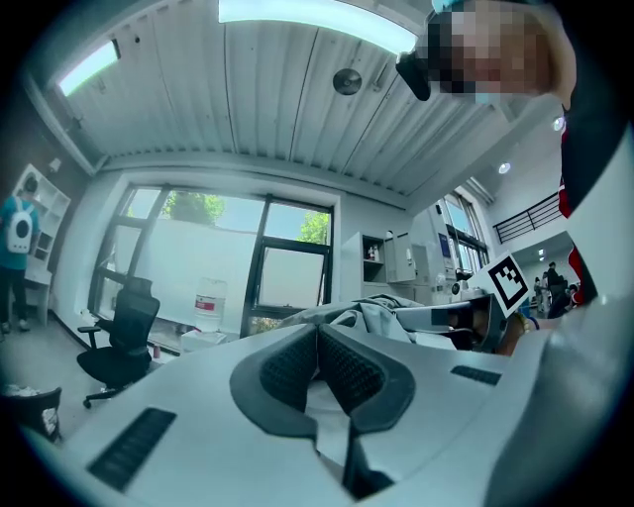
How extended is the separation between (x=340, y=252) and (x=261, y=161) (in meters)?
1.65

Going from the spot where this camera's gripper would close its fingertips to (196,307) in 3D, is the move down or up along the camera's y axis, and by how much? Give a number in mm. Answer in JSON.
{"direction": "down", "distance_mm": 406}

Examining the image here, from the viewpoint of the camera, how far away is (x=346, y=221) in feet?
6.77

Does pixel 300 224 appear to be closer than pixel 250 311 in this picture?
No

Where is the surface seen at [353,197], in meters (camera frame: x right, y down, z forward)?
(0.546, -0.852, 2.245)

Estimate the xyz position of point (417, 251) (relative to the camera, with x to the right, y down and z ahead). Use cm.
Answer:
(117.4, -1.0, 159.4)

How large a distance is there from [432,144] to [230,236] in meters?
3.00

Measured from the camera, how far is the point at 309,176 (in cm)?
197.2

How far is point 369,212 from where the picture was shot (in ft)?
7.37

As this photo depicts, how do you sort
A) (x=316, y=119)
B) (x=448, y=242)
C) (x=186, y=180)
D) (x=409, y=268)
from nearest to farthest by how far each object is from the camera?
(x=409, y=268) → (x=316, y=119) → (x=186, y=180) → (x=448, y=242)

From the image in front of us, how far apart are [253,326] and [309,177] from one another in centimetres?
209.9

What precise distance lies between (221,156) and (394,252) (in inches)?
99.41

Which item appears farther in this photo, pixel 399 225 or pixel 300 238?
pixel 399 225

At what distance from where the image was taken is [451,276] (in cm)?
238.5

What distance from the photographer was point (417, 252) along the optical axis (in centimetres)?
158.8

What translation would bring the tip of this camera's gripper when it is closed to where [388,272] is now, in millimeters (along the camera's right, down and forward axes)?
(673, 149, 1258)

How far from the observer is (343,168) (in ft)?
6.77

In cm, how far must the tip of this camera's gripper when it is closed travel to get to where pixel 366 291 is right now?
124.6

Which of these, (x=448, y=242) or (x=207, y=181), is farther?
(x=448, y=242)

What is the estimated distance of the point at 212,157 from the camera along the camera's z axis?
166.5 cm

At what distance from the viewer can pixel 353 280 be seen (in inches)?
55.37

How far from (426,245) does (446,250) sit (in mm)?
669

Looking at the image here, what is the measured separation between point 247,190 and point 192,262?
1309mm

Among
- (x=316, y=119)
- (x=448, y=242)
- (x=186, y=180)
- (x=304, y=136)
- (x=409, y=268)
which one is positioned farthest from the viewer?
(x=448, y=242)

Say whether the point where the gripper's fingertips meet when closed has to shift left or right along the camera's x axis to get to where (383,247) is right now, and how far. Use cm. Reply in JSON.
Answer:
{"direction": "right", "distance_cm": 68.0}

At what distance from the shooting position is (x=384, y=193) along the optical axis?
7.621 feet

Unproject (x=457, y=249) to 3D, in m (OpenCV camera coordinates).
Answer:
(3.777, -0.078, 3.239)
